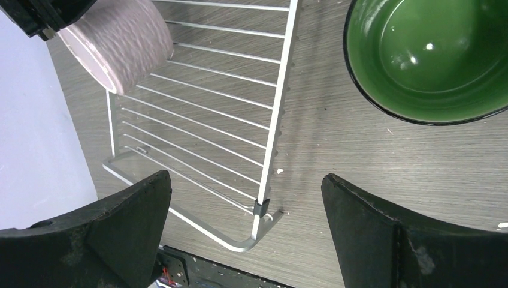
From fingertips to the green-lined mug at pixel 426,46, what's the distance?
Roughly 7.9 inches
